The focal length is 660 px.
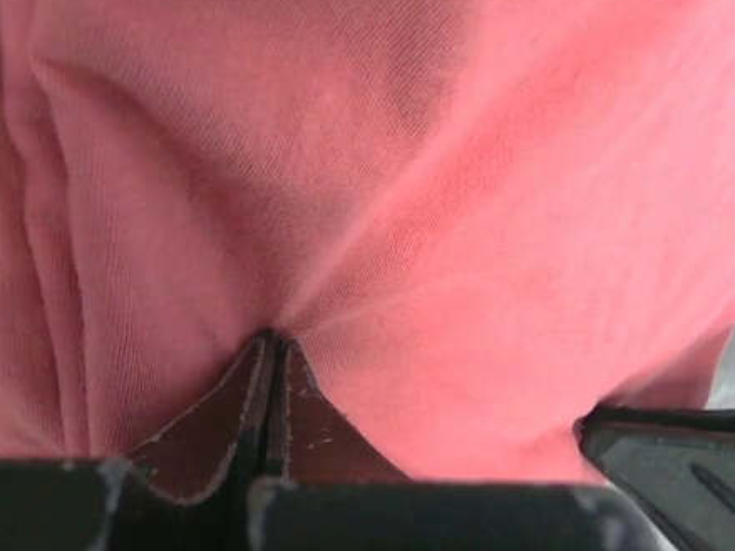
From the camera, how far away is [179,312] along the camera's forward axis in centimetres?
12.3

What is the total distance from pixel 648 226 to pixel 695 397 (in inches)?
4.12

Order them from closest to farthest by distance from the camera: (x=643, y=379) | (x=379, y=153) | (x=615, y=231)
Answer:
(x=379, y=153)
(x=615, y=231)
(x=643, y=379)

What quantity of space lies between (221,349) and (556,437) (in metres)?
0.15

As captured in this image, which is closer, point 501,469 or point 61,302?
point 61,302

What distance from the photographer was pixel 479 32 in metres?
0.13

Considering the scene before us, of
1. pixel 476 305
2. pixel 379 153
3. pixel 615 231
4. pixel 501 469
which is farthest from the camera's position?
pixel 501 469

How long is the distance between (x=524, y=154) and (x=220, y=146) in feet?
0.26

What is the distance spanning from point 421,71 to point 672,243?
0.13 meters

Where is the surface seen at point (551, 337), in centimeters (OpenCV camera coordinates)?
(5.5, 1.9, 20.3)

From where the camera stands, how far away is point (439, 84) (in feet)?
0.44

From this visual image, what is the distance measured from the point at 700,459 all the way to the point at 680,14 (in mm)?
142

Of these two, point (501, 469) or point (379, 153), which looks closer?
point (379, 153)

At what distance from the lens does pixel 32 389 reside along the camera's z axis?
117mm

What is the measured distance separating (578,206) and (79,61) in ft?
0.44

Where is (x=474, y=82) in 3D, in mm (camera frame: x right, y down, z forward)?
(22, -40, 140)

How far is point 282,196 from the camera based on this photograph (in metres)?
0.13

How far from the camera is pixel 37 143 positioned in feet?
0.34

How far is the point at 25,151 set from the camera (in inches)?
4.09

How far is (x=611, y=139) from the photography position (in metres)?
0.18

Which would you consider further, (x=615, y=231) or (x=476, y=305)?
(x=615, y=231)

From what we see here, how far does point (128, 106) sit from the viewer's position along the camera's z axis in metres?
0.11

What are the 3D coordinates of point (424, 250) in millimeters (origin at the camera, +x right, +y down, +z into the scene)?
(13, -6, 155)
